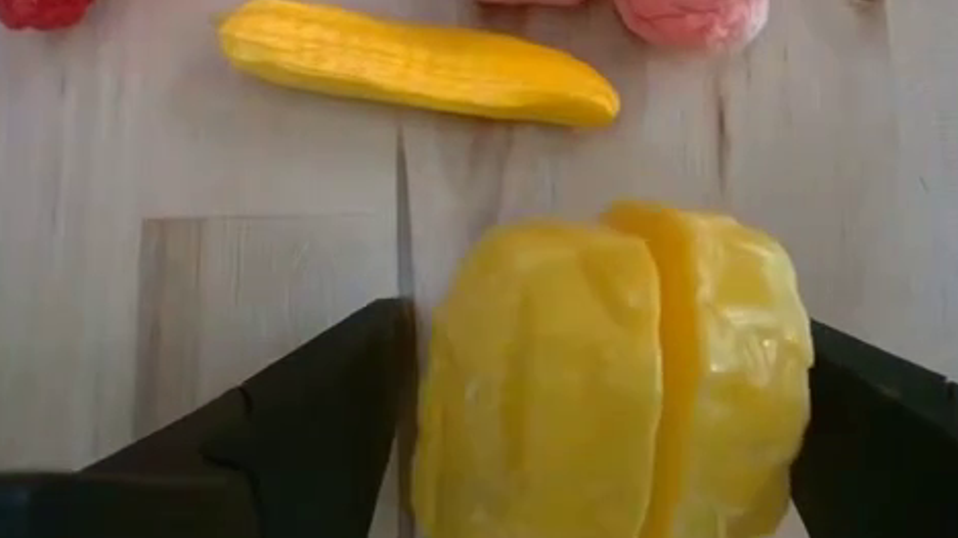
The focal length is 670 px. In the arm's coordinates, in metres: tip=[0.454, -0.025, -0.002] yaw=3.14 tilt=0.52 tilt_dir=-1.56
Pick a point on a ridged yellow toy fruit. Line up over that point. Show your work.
Ridged yellow toy fruit: at (615, 401)
Spot straight below the gripper: (589, 327)
Error right in the picture ≈ 0.000 m
Error up in the picture ≈ -0.008 m
Picture right, in the arm's axes = (cos(yaw), sin(yaw)) = (cos(3.14), sin(3.14)) = (-1.000, 0.002)
Picture up, in the arm's axes = (-sin(yaw), cos(yaw)) = (-0.002, -1.000)
Move = error right × picture right + error up × picture up = 0.000 × (-1.000, 0.002) + (-0.008) × (-0.002, -1.000) = (0.000, 0.008) m
Target = tip + move = (0.454, -0.025) + (0.000, 0.008) = (0.454, -0.017) m
Length of the move = √(0.000² + 0.008²) = 0.008 m
Lined up before moving (within 0.02 m)? 0.008 < 0.02, so yes
